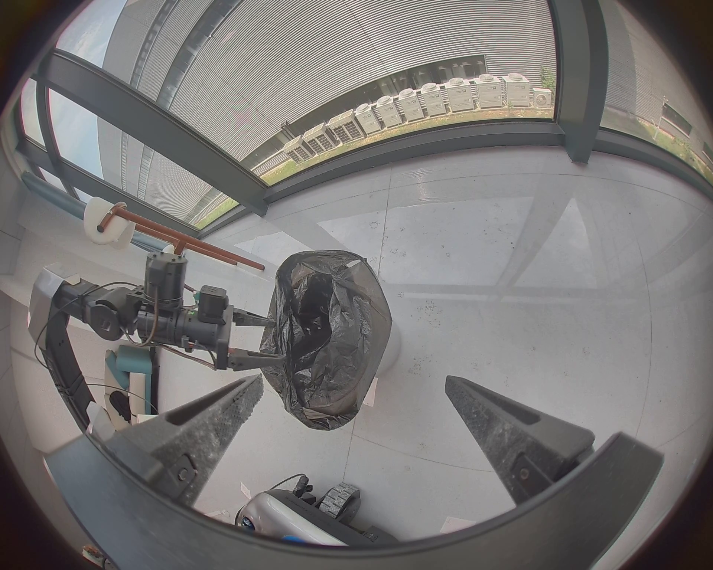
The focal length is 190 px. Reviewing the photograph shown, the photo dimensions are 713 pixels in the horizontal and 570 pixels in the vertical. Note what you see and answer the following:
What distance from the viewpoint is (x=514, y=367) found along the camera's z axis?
32.4 centimetres

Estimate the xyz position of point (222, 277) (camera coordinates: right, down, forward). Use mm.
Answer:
(-889, -56, 1129)

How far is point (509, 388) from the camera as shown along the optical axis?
31.7cm

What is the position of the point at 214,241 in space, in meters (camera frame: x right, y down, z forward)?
(-1.274, -0.403, 1.475)

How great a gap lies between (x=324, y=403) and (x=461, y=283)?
398 mm

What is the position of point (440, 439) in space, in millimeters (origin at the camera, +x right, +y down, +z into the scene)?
(201, 361, 355)

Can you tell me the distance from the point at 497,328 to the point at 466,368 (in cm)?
11.6

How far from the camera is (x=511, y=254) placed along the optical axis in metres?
0.386

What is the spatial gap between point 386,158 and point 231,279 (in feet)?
3.469

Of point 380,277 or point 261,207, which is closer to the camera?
point 380,277

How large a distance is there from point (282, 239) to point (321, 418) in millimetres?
782

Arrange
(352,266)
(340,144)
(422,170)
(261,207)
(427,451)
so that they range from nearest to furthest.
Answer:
(352,266) < (427,451) < (422,170) < (340,144) < (261,207)

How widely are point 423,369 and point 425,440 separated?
180 millimetres

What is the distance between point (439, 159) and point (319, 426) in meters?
0.802

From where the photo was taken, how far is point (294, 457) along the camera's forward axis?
1.689ft

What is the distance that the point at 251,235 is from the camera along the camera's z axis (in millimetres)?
1058

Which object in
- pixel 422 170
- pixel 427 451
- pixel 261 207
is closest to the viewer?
pixel 427 451

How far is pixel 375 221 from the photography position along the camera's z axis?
24.33 inches

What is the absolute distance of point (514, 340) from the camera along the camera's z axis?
0.340 metres

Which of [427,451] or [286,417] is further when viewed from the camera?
[286,417]

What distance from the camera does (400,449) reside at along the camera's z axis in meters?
0.389

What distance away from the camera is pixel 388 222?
590 millimetres

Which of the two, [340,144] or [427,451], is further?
[340,144]
